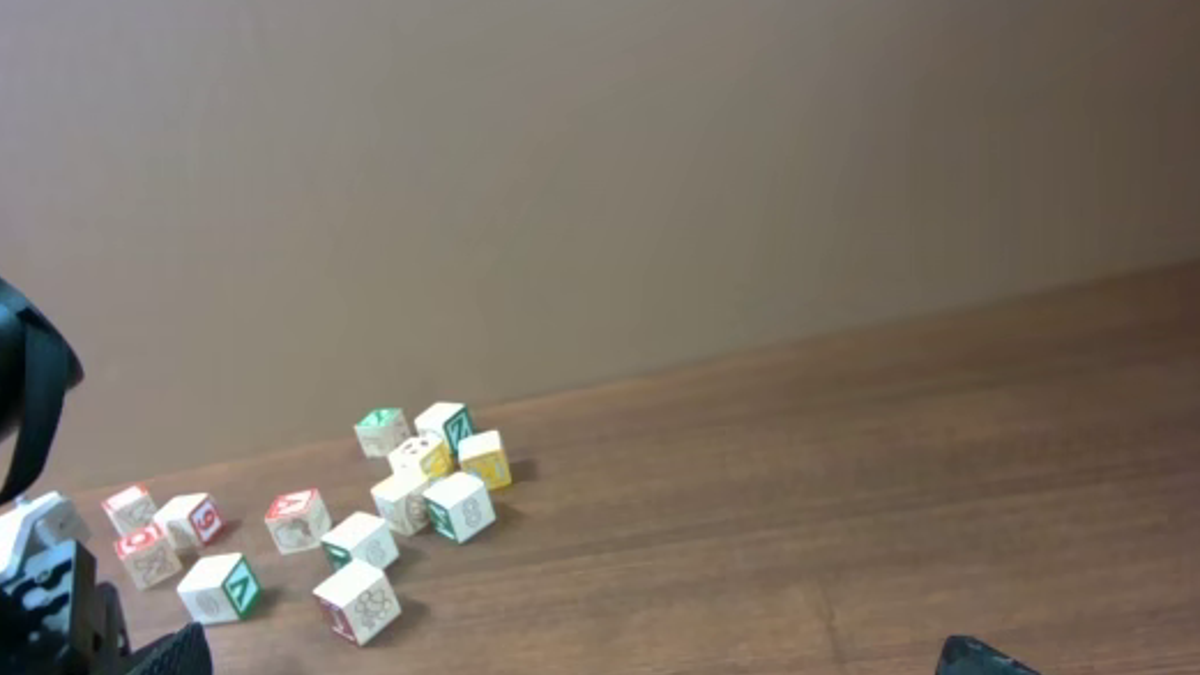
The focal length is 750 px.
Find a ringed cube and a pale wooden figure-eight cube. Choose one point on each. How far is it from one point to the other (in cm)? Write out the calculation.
Ringed cube: pixel (217, 586), depth ~ 43.7 cm
Pale wooden figure-eight cube: pixel (355, 593), depth ~ 39.6 cm
Difference in the image plane ~ 9.4 cm
Depth difference = 43.7 - 39.6 = 4.1 cm
Straight-line distance = sqrt(difference in the image plane**2 + depth difference**2) = sqrt(9.4**2 + 4.1**2) = 10.3 cm
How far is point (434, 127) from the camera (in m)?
0.554
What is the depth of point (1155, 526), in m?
0.340
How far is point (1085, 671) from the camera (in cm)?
28.2
